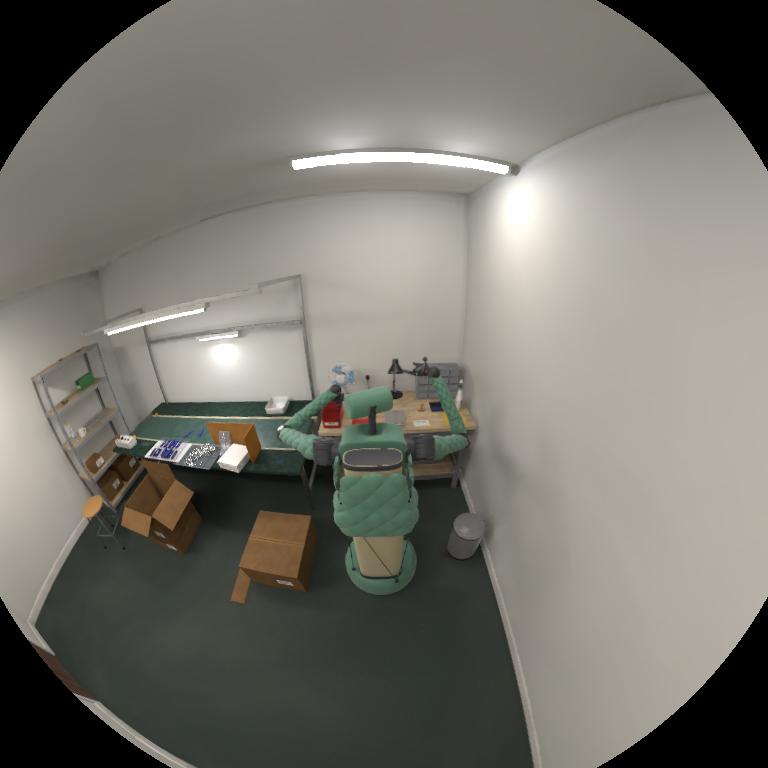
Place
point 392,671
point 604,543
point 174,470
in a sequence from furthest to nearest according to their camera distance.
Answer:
1. point 174,470
2. point 392,671
3. point 604,543

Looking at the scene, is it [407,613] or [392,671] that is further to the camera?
[407,613]

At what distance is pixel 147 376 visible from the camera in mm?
2442

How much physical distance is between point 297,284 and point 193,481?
2.533m

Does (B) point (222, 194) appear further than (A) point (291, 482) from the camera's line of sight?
No

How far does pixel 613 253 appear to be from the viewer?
58.4 cm

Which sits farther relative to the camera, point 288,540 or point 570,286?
point 288,540

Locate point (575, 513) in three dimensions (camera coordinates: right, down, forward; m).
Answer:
(0.817, 0.553, 0.826)

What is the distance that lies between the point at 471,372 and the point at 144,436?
3378mm

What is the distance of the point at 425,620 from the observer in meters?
1.298

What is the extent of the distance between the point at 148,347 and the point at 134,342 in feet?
1.089

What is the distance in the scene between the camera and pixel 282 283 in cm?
212.6

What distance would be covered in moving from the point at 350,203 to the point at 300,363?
1.546 metres

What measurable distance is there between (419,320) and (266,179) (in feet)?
5.607

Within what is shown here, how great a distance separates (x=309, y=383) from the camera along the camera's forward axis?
2569mm

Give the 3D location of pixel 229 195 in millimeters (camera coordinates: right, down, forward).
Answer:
(-1108, -1351, 1327)

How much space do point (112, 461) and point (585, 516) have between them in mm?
4168

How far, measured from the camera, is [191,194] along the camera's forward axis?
3.496ft

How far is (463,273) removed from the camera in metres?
2.142

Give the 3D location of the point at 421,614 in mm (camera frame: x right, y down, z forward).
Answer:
(263, 1614, 1344)

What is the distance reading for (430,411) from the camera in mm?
2275

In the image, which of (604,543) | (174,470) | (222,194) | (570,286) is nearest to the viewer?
(604,543)

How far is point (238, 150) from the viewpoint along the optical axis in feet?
2.444
